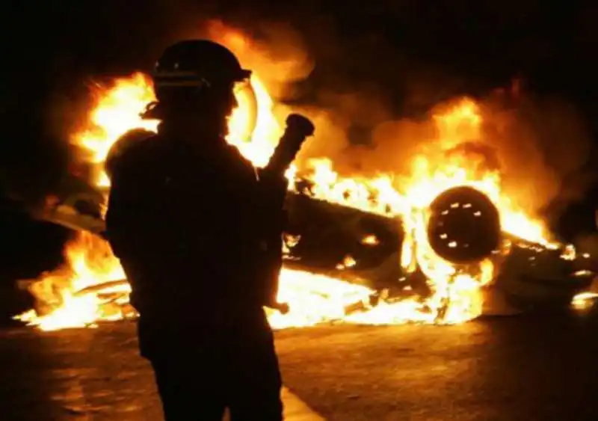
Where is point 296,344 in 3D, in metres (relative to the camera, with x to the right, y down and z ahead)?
(-0.02, 1.14, 8.12)

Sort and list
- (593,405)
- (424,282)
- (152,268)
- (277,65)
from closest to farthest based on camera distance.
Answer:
(152,268)
(593,405)
(424,282)
(277,65)

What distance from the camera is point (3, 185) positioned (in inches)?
436

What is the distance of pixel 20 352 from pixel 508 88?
7856 mm

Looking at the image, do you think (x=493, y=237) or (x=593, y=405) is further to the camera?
(x=493, y=237)

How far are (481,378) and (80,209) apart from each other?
15.0ft

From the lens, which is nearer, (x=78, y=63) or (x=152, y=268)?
(x=152, y=268)

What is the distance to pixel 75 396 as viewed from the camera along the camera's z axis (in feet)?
21.8

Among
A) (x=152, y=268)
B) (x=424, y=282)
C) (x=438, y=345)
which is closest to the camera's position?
(x=152, y=268)

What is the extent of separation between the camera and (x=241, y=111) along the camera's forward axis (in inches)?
398

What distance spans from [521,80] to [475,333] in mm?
5869

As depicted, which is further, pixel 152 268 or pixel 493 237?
pixel 493 237

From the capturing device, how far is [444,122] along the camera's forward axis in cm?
1240

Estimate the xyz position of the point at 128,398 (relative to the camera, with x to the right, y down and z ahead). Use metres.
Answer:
(-1.16, 1.27, 6.46)

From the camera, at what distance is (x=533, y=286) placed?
9797 mm

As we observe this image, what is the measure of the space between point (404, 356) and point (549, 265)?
9.29 feet

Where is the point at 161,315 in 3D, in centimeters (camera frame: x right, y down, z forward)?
(-44, 34, 306)

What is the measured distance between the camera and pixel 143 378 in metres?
6.98

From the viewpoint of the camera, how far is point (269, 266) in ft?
10.2

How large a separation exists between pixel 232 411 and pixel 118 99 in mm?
8096

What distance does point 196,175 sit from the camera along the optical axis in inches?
119

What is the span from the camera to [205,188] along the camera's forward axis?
3.00m

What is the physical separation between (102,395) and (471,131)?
7070 mm
